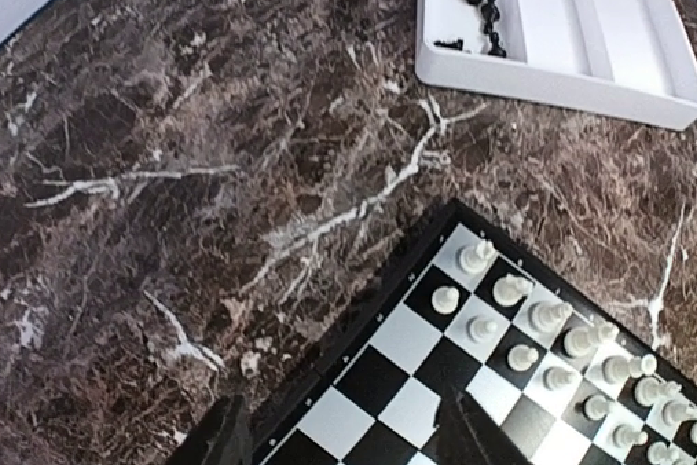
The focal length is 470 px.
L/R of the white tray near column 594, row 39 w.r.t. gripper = right
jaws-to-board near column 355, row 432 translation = 0.009 metres to the right, then 0.147 metres down, then 0.094 metres forward
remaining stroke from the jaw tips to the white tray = 0.324 metres
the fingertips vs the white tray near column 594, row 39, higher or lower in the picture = lower
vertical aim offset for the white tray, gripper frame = 0.041 metres up
